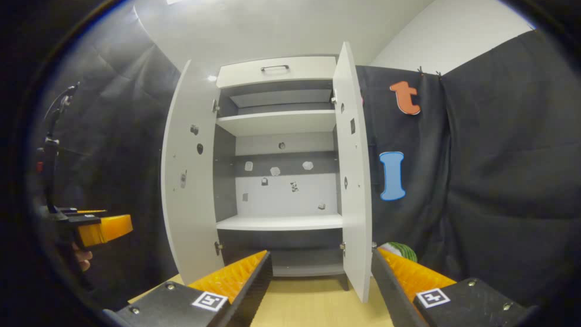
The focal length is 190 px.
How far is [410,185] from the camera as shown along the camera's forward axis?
94.2cm

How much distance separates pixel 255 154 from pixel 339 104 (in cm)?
53.9

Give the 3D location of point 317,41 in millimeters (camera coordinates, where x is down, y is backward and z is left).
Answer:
(-1804, -1981, -266)

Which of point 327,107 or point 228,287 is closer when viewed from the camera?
point 228,287

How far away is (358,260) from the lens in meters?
0.398

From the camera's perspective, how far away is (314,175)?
0.934m

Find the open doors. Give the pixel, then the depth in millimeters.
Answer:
(353,170), 454 millimeters

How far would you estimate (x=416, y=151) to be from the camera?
3.097 ft

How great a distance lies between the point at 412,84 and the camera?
0.971m

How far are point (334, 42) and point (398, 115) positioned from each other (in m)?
1.794

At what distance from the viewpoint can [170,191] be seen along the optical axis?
403 millimetres

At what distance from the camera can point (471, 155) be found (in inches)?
27.92

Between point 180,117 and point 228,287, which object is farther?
point 180,117

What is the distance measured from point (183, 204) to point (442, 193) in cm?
128.5

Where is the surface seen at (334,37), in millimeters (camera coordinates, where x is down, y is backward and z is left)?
(-1837, -1875, -467)

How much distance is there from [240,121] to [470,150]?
1213mm

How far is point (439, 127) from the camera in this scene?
34.56 inches

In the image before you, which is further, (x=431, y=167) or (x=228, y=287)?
(x=431, y=167)
